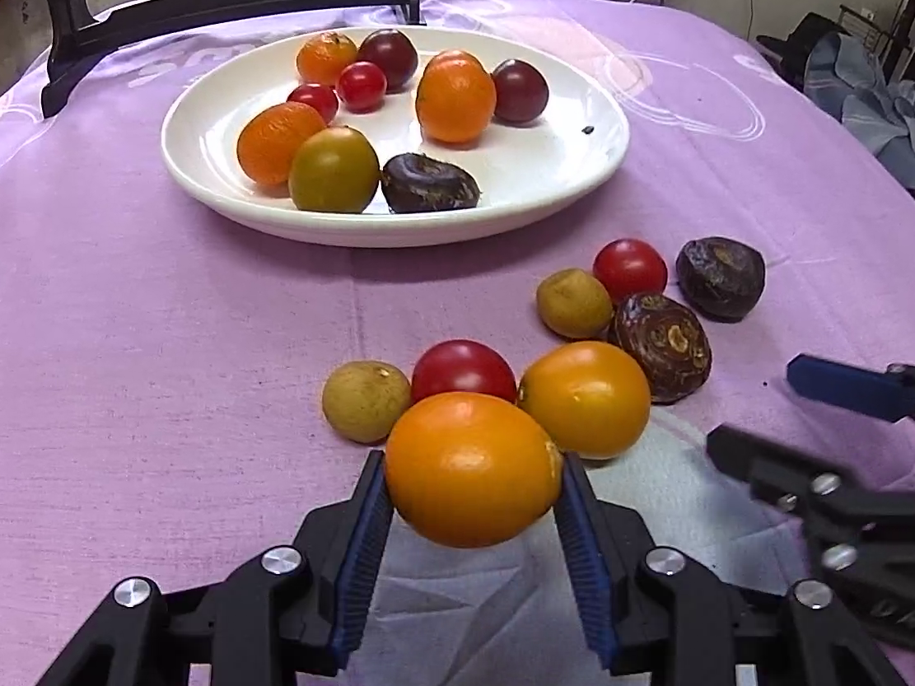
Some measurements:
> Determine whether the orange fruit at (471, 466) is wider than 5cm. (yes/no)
no
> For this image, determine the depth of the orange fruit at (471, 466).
It's about 9.8cm away.
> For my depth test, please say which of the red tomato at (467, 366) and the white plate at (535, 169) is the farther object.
Farther: the white plate
